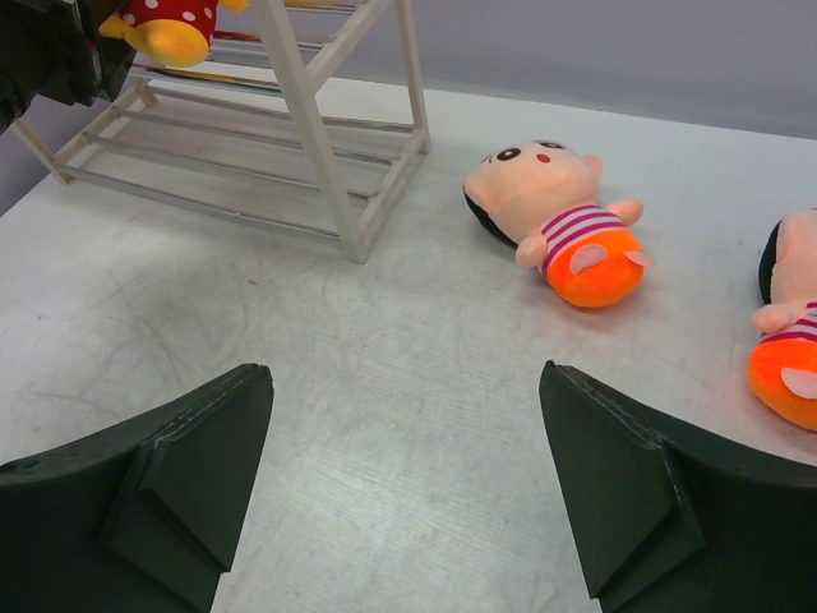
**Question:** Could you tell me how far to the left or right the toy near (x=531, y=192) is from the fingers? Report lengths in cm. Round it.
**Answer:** 11 to the right

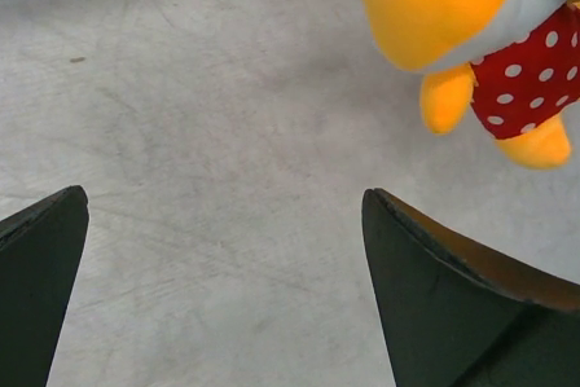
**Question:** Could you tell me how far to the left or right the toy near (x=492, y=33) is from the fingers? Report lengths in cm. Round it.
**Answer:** 12 to the right

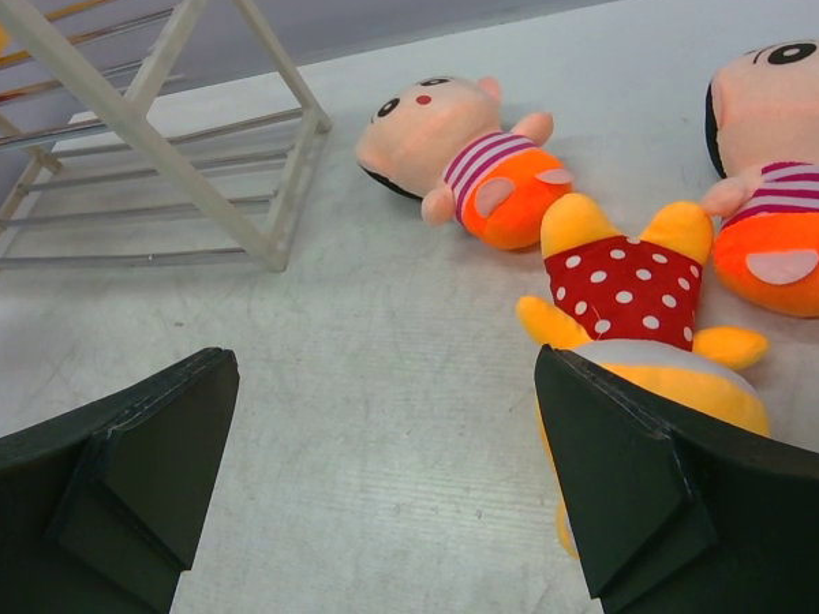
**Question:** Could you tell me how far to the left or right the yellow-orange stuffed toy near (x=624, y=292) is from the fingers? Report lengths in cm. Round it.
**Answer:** 13 to the right

